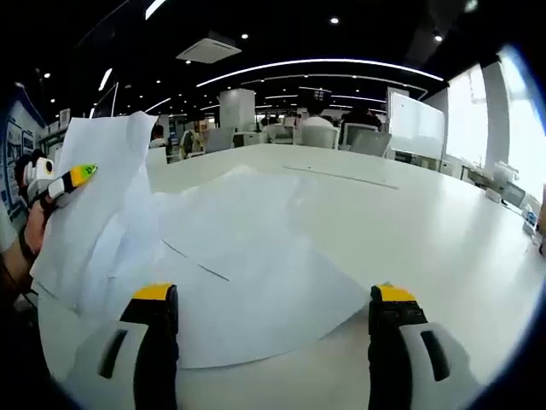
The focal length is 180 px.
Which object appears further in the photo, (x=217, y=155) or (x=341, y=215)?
(x=217, y=155)

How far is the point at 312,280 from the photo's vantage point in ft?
0.428

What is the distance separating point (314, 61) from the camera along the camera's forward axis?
9.762 feet

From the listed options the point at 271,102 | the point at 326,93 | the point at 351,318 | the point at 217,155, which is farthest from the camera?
the point at 271,102

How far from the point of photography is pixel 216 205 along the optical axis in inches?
10.17

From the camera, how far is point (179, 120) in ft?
15.337

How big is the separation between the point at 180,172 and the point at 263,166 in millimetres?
242

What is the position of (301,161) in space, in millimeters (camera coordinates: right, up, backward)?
(92, 152, -571)

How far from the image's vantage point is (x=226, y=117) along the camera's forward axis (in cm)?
561.5

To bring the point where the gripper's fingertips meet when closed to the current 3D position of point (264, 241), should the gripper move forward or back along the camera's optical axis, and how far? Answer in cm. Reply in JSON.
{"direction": "forward", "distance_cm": 5.3}

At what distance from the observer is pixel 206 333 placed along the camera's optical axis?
0.283 ft

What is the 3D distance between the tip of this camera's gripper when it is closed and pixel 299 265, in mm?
24

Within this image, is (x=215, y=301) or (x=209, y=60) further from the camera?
(x=209, y=60)

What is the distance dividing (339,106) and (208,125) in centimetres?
434.5

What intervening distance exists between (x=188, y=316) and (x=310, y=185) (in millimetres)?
299

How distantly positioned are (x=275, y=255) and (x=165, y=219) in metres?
0.165

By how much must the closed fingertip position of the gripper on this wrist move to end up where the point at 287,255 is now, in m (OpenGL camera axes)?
(0.001, 0.011, -0.032)

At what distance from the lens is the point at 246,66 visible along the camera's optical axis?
3.487m

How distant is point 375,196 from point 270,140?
3501 millimetres

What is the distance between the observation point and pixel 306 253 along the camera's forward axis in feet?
0.532

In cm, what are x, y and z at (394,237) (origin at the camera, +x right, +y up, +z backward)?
(14.4, -3.6, -17.7)

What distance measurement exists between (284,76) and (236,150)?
17.102 feet

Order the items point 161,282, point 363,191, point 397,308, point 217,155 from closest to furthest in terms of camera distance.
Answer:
point 397,308, point 161,282, point 363,191, point 217,155

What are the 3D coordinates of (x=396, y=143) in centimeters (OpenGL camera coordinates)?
(123.6, 64.8, -141.8)

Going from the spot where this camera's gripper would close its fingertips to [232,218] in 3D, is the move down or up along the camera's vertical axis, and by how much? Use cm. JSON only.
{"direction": "up", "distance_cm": 4.2}

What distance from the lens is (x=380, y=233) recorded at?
187mm

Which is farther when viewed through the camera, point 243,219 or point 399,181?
point 399,181
